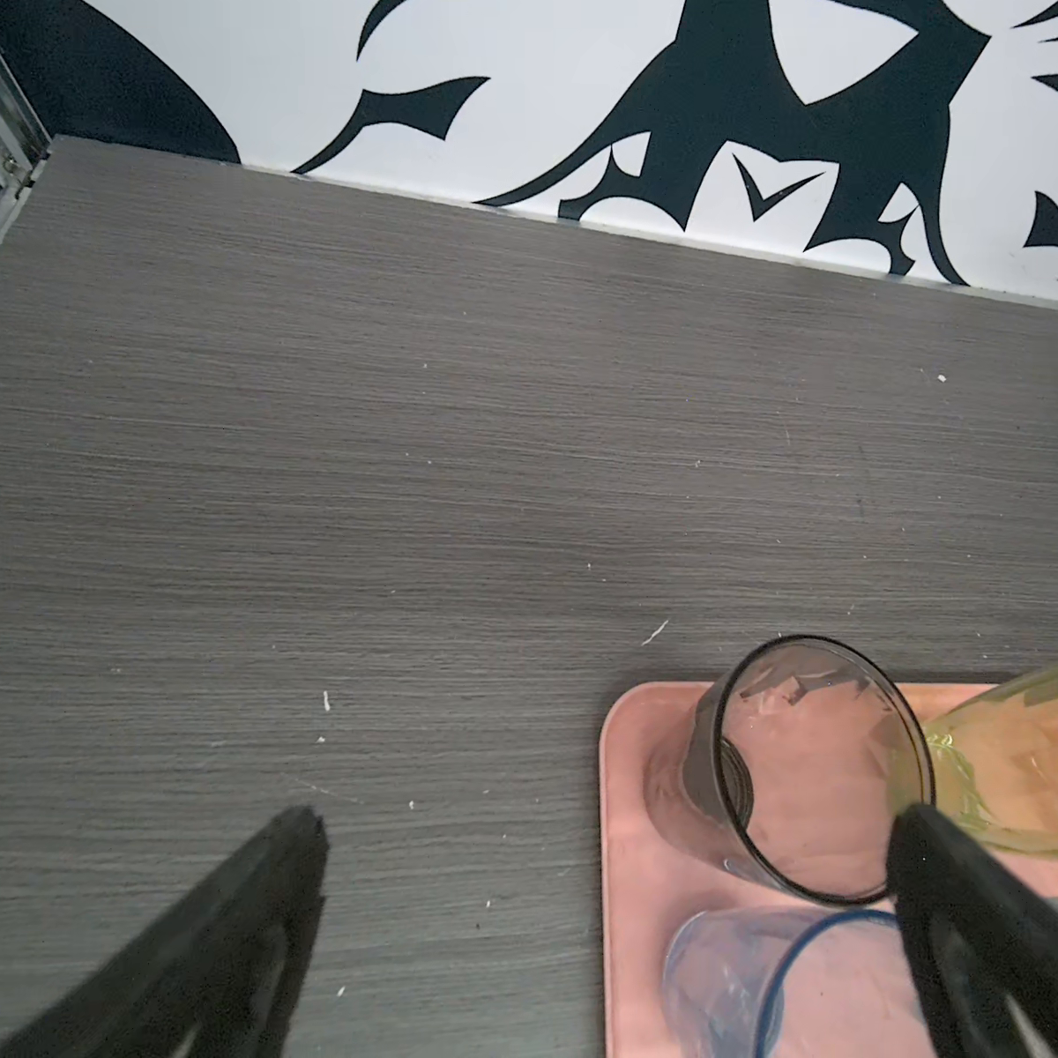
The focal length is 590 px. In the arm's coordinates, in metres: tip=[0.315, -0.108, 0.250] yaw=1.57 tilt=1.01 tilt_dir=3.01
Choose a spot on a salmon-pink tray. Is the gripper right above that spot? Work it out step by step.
Salmon-pink tray: pixel (660, 887)
Spot straight below the gripper: (499, 865)
Gap right in the picture ≈ 0.082 m
Gap up in the picture ≈ -0.009 m
Picture right, in the arm's axes = (cos(yaw), sin(yaw)) = (cos(1.57), sin(1.57)) = (0.001, 1.000)
Picture up, in the arm's axes = (-sin(yaw), cos(yaw)) = (-1.000, 0.001)
Move = gap right × picture right + gap up × picture up = 0.082 × (0.001, 1.000) + (-0.009) × (-1.000, 0.001) = (0.009, 0.082) m
New position = tip + move = (0.315, -0.108) + (0.009, 0.082) = (0.324, -0.026) m
Distance to move = √(0.009² + 0.082²) = 0.082 m
Lined up (within 0.02 m)? 0.082 ≥ 0.02, so no
